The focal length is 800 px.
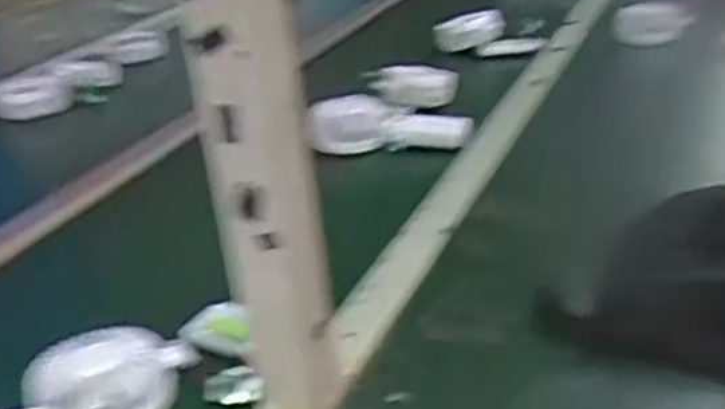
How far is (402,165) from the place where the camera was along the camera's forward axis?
3.054ft

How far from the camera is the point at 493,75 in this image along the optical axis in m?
1.218

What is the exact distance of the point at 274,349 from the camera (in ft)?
1.687

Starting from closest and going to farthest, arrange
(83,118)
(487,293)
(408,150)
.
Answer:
(487,293) < (408,150) < (83,118)

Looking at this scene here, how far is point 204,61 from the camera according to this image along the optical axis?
43.6 cm

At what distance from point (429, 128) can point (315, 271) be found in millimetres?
453

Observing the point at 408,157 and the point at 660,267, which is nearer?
the point at 660,267

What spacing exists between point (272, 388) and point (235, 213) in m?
0.128

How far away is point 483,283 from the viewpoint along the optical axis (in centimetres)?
66.5

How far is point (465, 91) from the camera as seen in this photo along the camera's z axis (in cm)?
125.6

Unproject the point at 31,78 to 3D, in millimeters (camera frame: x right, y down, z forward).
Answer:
(-477, -182, 1183)

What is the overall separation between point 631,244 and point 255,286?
285mm

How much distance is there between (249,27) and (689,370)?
37.6cm

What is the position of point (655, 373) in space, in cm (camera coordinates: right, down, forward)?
(20.6, 11.8, 55.2)

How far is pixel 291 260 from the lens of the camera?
1.567 feet

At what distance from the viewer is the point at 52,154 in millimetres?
1170

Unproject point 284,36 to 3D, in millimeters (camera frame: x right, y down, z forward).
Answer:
(-43, -92, 444)

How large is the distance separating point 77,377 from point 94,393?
1.7cm

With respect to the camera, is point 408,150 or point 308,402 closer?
point 308,402

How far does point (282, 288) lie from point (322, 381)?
88 millimetres

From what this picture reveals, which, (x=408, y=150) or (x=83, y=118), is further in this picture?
(x=83, y=118)

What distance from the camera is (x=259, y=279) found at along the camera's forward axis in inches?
19.22

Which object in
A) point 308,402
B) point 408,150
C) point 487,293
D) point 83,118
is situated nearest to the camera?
point 308,402
